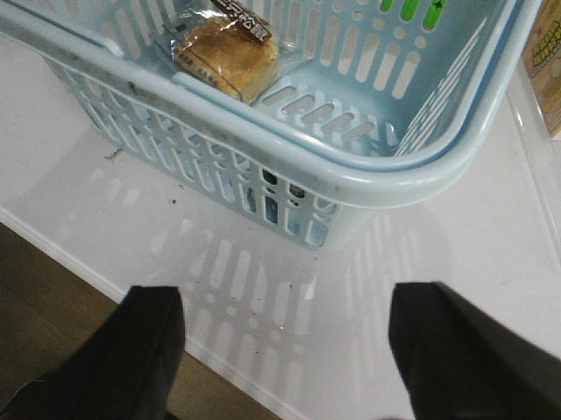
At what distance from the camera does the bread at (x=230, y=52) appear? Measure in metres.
0.384 metres
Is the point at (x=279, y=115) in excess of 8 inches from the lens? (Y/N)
Y
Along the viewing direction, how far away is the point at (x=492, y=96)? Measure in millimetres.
209 millimetres
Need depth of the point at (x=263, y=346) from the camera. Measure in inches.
13.1 inches
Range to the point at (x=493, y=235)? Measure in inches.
14.9 inches
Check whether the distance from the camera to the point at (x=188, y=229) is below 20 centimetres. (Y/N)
N
